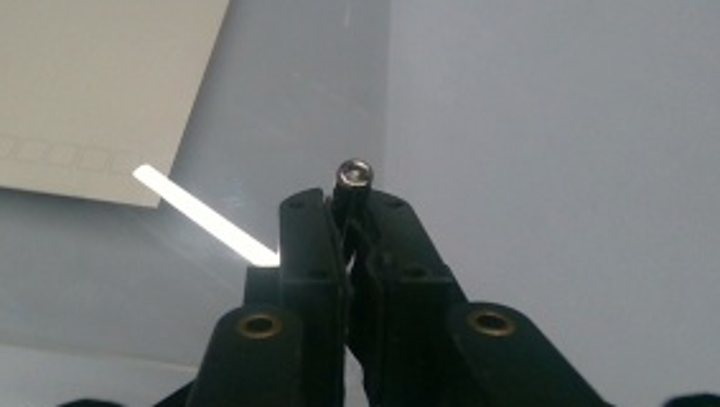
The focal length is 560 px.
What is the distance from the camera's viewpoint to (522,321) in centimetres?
7.3

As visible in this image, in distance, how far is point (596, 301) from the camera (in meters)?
0.18

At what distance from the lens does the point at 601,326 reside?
0.577 feet

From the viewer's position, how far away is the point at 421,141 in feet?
0.68

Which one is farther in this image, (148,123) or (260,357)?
(148,123)

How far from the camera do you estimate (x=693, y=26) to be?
0.28 metres

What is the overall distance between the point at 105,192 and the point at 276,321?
4.81 inches

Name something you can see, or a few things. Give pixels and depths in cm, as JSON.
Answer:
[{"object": "small screw post", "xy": [354, 174], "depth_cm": 10.4}]

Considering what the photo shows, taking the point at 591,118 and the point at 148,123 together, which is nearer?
the point at 148,123

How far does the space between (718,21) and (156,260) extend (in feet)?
0.91

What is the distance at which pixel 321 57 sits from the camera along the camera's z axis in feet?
0.73

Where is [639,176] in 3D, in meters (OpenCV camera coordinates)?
(0.101, -0.010, 0.215)

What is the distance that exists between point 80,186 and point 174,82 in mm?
55

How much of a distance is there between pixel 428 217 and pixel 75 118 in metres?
0.13

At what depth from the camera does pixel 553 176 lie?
20.7 cm

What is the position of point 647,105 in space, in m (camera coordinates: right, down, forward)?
(0.115, -0.040, 0.239)

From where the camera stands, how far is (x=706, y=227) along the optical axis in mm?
206

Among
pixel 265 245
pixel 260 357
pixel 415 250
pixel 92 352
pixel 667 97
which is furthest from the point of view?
pixel 667 97
